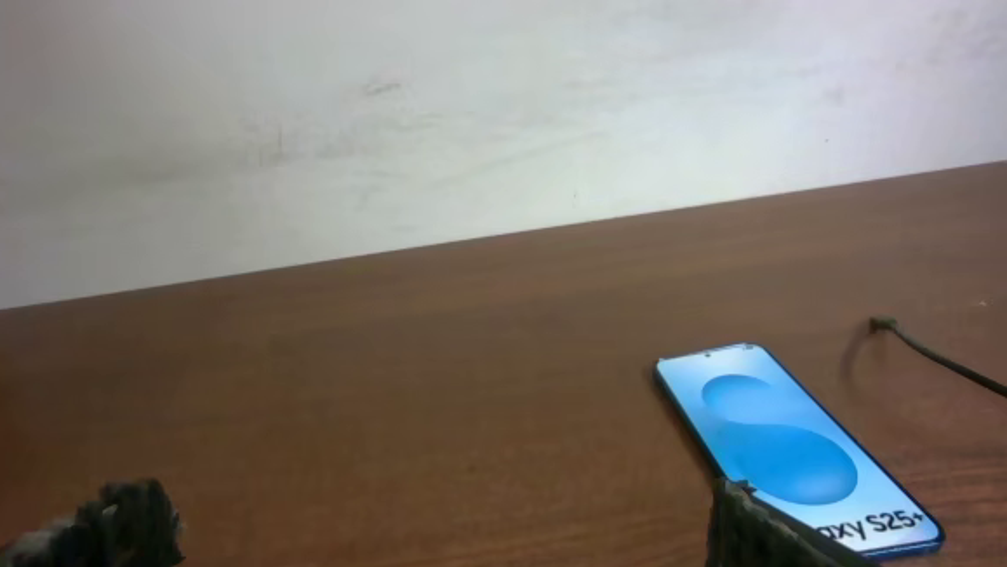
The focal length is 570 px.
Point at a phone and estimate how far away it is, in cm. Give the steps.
Pixel: (776, 444)
Opposite edges: (687, 355), (885, 556)
Size in the image = √((885 − 687)² + (556 − 355)²) = 282 px
Actual size ≈ 15.6 cm
Depth = focal length × actual size / size in the image = 570 × 15.6 / 282 = 31.5 cm
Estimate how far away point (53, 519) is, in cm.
34.9
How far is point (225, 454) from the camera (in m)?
0.379
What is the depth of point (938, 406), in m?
0.323
